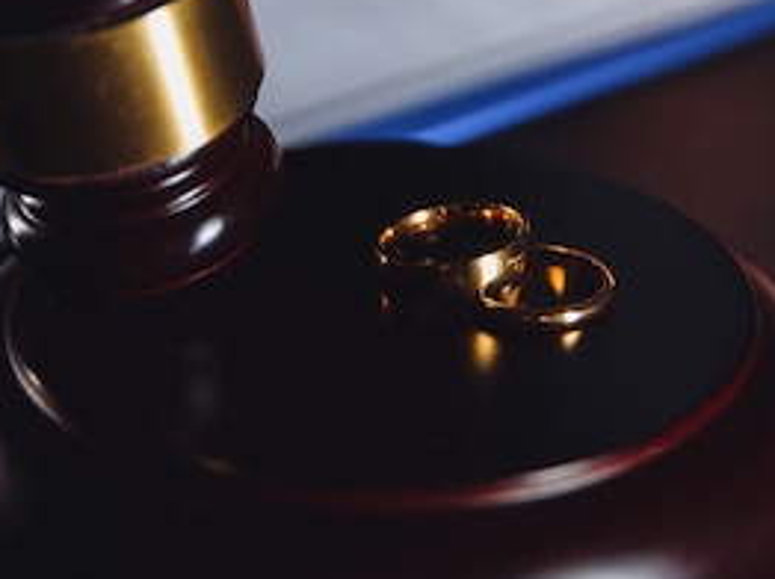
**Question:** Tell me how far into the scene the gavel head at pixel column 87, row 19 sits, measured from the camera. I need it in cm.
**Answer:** 39.6 cm

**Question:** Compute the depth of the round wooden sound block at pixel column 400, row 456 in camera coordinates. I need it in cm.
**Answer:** 37.6 cm

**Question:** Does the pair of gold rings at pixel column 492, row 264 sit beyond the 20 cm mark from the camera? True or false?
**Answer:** True

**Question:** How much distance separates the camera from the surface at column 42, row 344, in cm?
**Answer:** 40.5 cm

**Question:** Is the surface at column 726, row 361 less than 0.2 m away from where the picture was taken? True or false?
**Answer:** False

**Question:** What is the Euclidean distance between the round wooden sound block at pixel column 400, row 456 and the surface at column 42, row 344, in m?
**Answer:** 0.059 m

